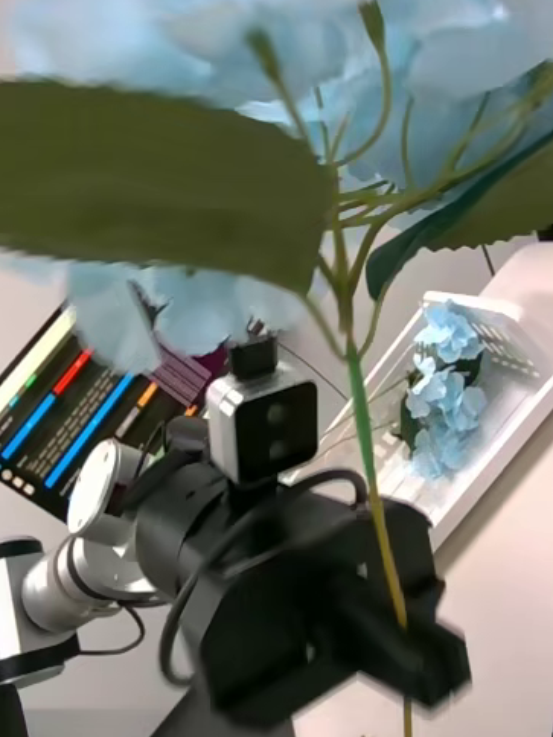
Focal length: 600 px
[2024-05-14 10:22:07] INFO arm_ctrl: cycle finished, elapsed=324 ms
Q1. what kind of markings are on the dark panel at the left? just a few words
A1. colorful diagonal stripes and small text

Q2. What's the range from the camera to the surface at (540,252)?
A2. Maybe 94.2 cm.

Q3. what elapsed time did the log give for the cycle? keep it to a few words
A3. 324 ms

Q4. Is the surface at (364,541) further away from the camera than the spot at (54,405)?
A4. No

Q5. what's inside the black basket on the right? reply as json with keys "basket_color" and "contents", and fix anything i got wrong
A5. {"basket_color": "white, not black", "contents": "light blue artificial flowers with leaves"}

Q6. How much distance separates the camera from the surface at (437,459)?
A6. It's 74.6 cm away.

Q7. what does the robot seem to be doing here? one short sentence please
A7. it seems to be moving artificial flowers into or out of a basket.

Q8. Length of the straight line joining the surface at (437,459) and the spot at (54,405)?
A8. Roughly 167.8 cm.

